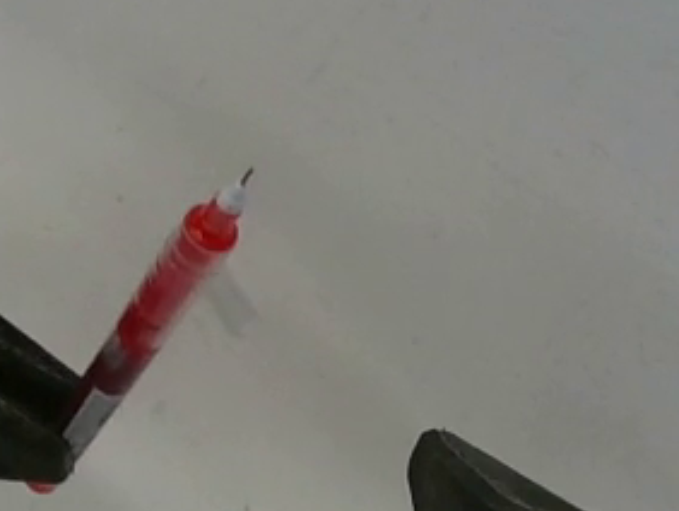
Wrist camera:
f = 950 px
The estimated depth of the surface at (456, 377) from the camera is 16.1 in.
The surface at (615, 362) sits 15.7 in from the camera.
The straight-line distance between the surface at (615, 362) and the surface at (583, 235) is 2.4 in.
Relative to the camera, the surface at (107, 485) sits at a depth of 16.5 in.
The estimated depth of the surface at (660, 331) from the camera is 15.7 in.
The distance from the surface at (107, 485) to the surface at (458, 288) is 7.2 in.
